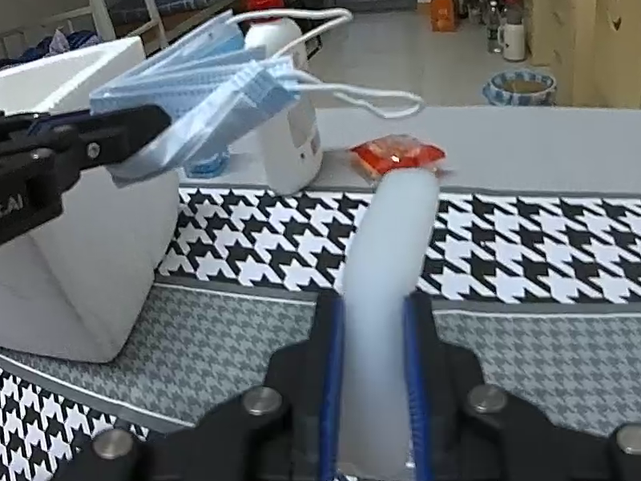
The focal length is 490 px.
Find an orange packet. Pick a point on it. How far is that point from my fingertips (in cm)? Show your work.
Where the fingertips would meet: at (376, 315), depth ≈ 12.9 cm
Orange packet: at (397, 153), depth ≈ 41.0 cm
Forward = object depth - fingertip depth = 41.0 - 12.9 = 28.1 cm
Right of the fingertips ≈ 2.0 cm
Down from the fingertips ≈ -5.9 cm
Straight-line distance = √(forward² + right² + down²) = √(28.1² + 2.0² + (-5.9)²) = 28.8 cm
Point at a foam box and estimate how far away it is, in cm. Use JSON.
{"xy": [84, 262], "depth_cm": 23.8}
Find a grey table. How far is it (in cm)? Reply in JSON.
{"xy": [532, 147], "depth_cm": 44.4}
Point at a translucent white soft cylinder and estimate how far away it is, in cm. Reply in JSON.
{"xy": [388, 276], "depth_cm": 12.3}
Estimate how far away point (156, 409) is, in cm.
24.5
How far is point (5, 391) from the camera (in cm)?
24.8
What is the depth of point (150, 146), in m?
0.167
